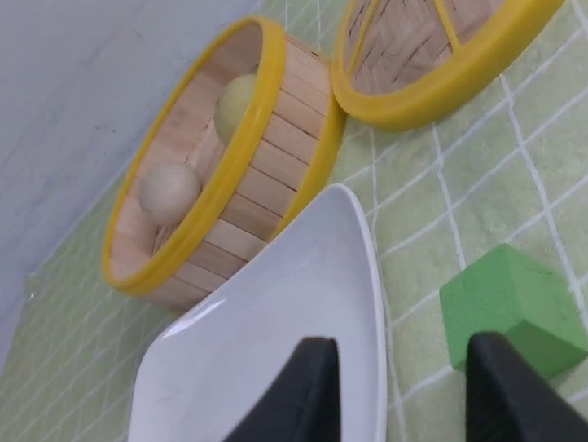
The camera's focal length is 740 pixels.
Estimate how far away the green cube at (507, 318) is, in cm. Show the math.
Physical span ≈ 4.9 cm
Edge pixels: (447, 340), (571, 295)
Span in pixels = √((571 − 447)² + (340 − 295)²) = 132 px
Distance = focal length × physical span ÷ span in pixels = 740 × 4.9 ÷ 132 = 27.5 cm
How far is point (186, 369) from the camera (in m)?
0.493
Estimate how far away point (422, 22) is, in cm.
41.3
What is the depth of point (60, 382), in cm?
74.0
